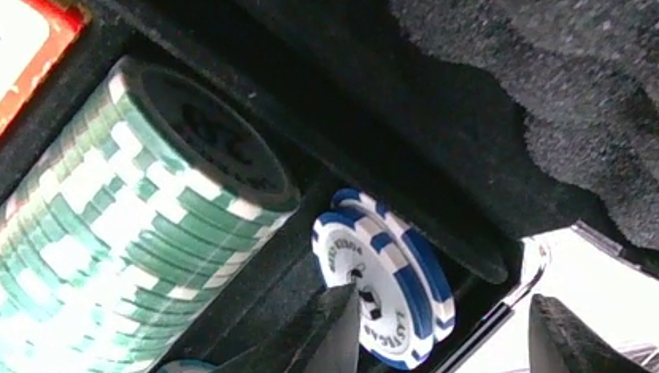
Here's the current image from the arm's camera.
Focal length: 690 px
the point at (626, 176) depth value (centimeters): 11.6
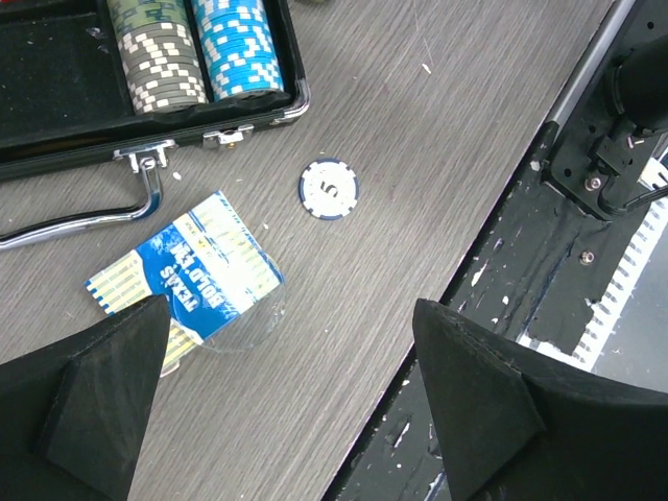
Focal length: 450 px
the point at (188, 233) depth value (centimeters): 24.9
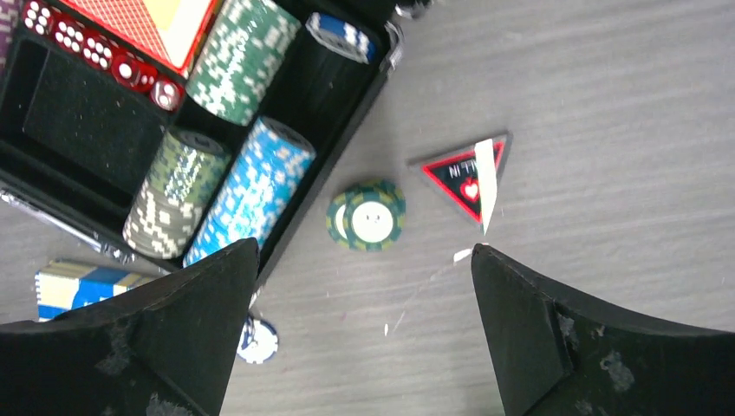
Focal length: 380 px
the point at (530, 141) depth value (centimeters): 24.9
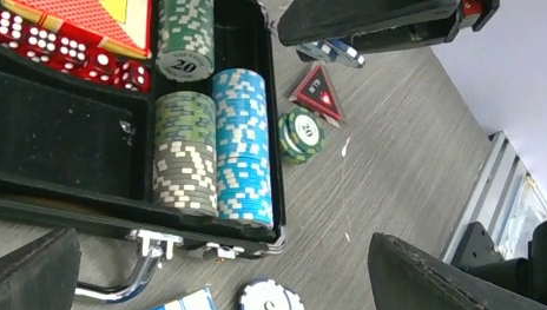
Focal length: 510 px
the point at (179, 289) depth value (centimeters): 31.0
